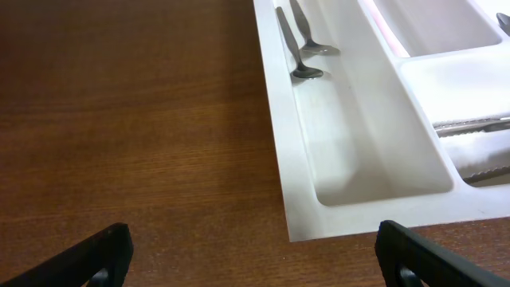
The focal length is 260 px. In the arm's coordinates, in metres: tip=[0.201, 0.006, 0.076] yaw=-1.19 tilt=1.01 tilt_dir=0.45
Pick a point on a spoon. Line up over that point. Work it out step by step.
Spoon: pixel (307, 72)
Spot straight below the gripper: (269, 265)
Gap right in the image: about 0.040 m
Gap up in the image: about 0.168 m
Image right, in the arm's axes = (cos(yaw), sin(yaw)) = (cos(-1.19), sin(-1.19)) = (0.372, -0.928)
Image up, in the arm's axes = (-sin(yaw), cos(yaw)) = (0.928, 0.372)
Move = gap right * image right + gap up * image up = 0.040 * (0.372, -0.928) + 0.168 * (0.928, 0.372) = (0.171, 0.025) m
New position = tip + move = (0.201, 0.006) + (0.171, 0.025) = (0.372, 0.031) m
Length of the move = sqrt(0.171^2 + 0.025^2) = 0.173 m
Already lined up (within 0.02 m)? 0.173 >= 0.02, so no
